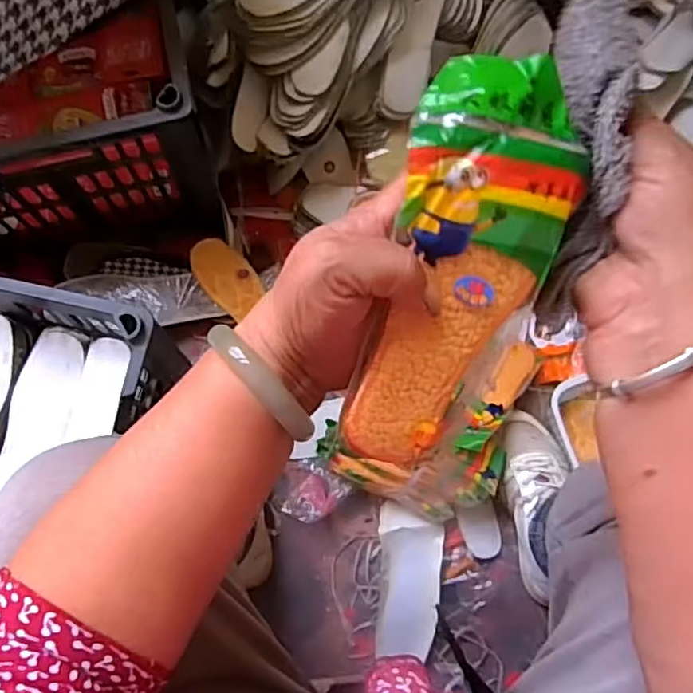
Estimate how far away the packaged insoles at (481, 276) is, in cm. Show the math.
Endpoints: (531, 56), (420, 514)
Real span ≈ 22.6 cm
Span in pixels = √((531 − 420)² + (514 − 56)²) = 471 px
Focal length ≈ 610 px
Depth = focal length × real span ÷ span in pixels = 610 × 22.6 ÷ 471 = 29.3 cm
